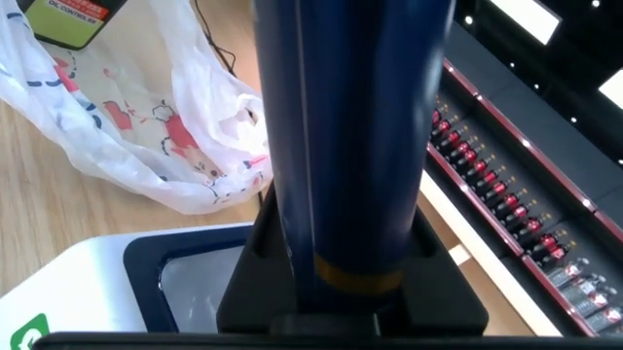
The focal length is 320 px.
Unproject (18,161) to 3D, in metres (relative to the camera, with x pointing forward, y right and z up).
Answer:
(0.166, -0.152, 0.009)

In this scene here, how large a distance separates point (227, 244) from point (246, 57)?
54.0cm

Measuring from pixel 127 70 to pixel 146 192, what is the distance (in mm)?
168

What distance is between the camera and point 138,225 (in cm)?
20.2

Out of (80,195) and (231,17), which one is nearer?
(80,195)

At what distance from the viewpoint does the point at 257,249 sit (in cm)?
8.1

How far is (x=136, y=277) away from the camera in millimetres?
118

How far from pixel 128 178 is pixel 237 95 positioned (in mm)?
192

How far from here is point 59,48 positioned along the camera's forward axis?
0.836 feet

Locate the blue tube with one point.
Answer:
(350,136)

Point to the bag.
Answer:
[146,136]

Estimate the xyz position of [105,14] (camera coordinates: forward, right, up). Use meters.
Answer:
(0.263, -0.169, 0.138)

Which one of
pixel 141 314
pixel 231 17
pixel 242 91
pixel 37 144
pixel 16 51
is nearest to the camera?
pixel 141 314

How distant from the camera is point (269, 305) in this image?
0.067 metres

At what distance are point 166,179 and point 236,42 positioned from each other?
515mm

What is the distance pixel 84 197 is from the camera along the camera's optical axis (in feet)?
0.597

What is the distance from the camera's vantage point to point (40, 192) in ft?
0.541

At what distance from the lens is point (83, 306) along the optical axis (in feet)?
0.352

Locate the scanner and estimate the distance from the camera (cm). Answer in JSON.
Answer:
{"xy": [117, 292], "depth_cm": 11.0}

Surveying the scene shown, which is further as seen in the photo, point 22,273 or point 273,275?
point 22,273
